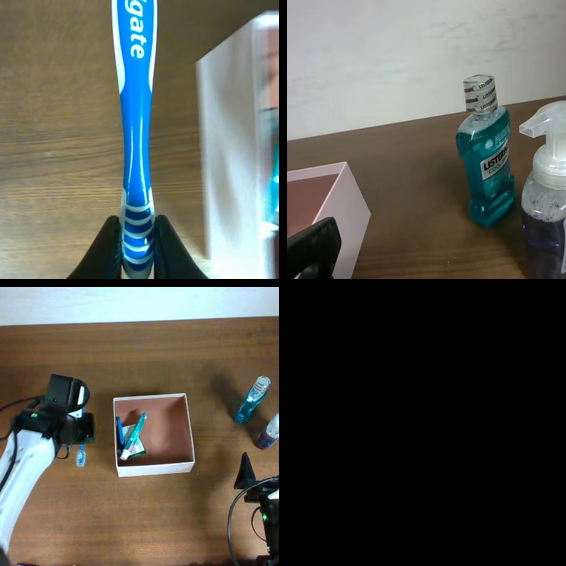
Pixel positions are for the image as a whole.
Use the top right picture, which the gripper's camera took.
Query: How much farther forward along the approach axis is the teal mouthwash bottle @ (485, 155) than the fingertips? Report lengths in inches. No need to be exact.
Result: 6 inches
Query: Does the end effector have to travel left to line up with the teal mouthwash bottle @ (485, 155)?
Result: no
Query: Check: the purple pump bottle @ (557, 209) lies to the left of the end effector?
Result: no
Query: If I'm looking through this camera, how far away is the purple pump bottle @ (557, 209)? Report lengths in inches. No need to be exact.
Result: 7 inches
